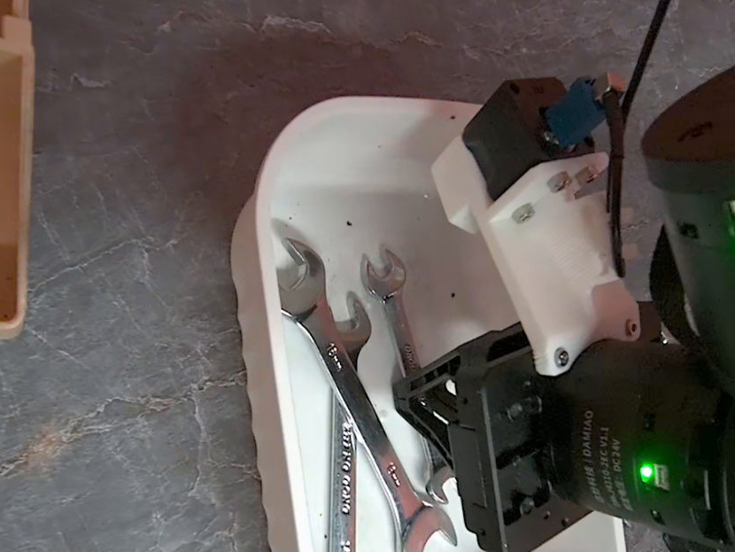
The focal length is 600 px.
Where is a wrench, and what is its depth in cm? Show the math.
Location: (419, 520)
Edges: (283, 239), (427, 544)
Apparent span = sqrt((427 - 283)**2 + (544 - 239)**2) = 337 px
Actual span ~ 15.9 cm
Depth = focal length * actual span / apparent span = 600 * 15.9 / 337 = 28.3 cm
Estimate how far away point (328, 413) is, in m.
0.289
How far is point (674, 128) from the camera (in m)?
0.133
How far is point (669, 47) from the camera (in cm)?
43.2
